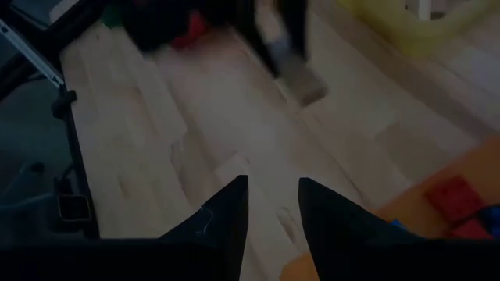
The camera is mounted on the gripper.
the on-screen vertical direction for getting the small red block @ (454, 197) to the yellow tray @ (416, 35) is up
For horizontal centring in the image, the yellow tray @ (416, 35) has to move to the left.
With the camera unmoved, the horizontal direction the small red block @ (454, 197) must move in to be centred is left.
